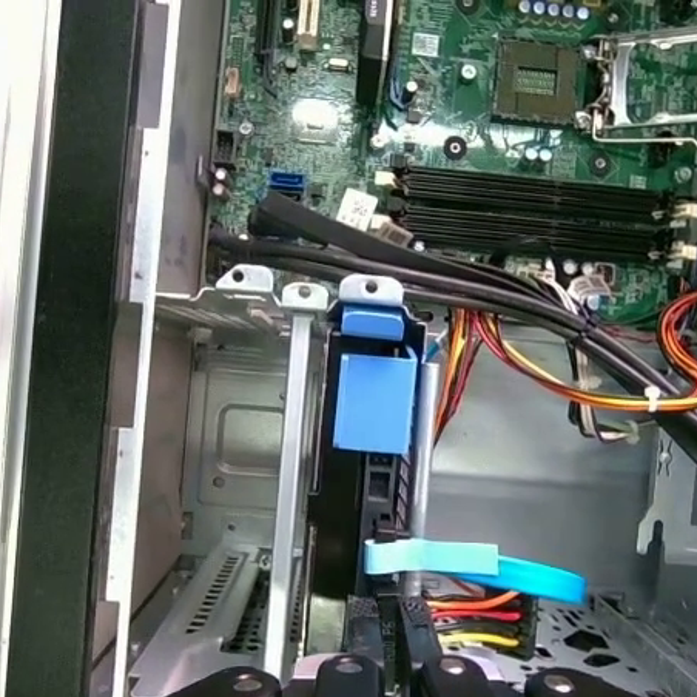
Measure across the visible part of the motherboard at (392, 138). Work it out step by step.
Physical size ≈ 24.4 cm
Opposite edges: (218, 123), (696, 164)
Apparent size = √((696 − 218)² + (164 − 123)²) = 480 px
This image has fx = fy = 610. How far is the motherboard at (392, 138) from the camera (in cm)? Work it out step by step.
Distance = focal length × physical size / apparent size = 610 × 24.4 / 480 = 31.0 cm
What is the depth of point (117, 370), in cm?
15.2
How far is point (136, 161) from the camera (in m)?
0.152
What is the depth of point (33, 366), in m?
0.146
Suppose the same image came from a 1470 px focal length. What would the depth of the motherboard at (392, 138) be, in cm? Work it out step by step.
Distance = focal length × physical size / apparent size = 1470 × 24.4 / 480 = 74.7 cm
